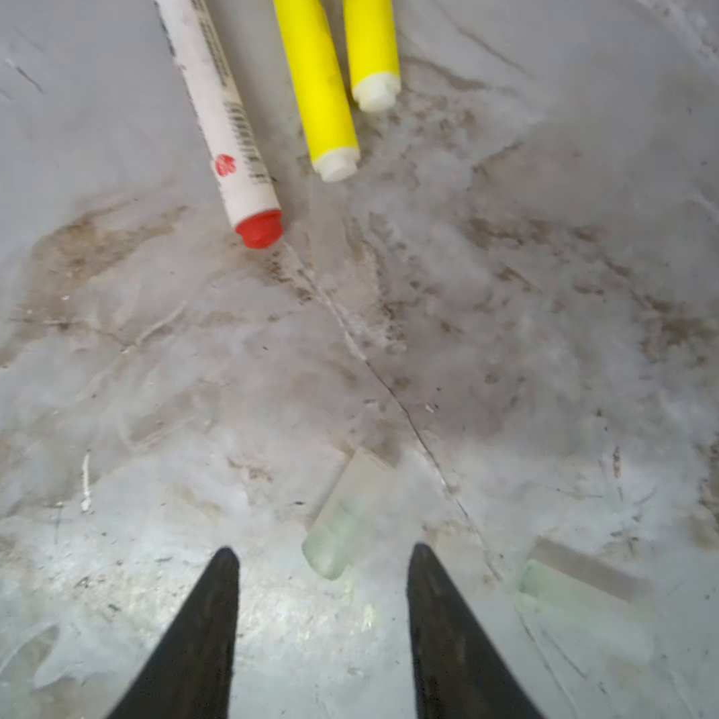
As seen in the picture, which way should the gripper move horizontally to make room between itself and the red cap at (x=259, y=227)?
right
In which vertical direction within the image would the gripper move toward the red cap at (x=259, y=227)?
up
